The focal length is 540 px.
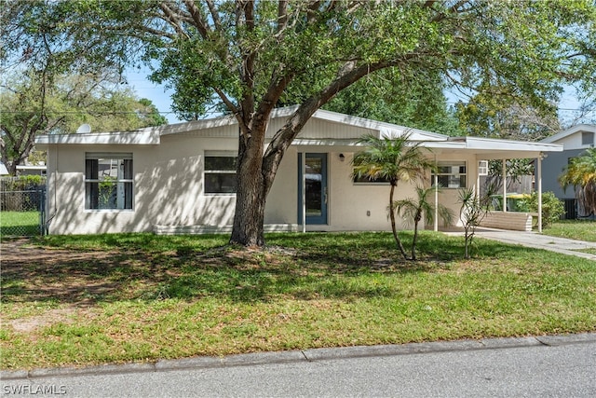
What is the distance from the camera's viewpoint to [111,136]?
14352 millimetres

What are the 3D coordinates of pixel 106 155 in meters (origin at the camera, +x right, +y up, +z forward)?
(-5.31, 1.21, 14.88)

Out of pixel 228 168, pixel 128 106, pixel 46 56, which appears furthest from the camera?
pixel 128 106

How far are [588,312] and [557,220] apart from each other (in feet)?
51.1

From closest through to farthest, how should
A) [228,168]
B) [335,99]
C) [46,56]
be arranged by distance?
[46,56]
[228,168]
[335,99]

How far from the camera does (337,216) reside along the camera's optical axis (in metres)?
16.5

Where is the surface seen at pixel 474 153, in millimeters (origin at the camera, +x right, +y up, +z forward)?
(5892, 1523, 17891)

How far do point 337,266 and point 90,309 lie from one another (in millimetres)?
4772

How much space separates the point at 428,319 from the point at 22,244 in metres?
10.3

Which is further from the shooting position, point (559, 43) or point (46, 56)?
point (46, 56)

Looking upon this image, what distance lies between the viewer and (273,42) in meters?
8.64

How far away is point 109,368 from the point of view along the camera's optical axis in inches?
196

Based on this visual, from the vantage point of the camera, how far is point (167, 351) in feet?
17.5

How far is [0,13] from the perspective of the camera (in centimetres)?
935

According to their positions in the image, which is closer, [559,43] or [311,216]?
[559,43]

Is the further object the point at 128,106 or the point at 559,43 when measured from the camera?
the point at 128,106

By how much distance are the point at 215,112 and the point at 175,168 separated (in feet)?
16.3

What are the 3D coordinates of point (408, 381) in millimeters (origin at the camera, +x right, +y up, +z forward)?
(985, -1629, 4781)

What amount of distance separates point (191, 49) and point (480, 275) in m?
6.05

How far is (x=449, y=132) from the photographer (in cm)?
3328

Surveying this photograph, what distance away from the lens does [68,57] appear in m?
9.86

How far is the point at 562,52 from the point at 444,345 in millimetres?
5734

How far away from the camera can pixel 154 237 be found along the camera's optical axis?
14094 millimetres
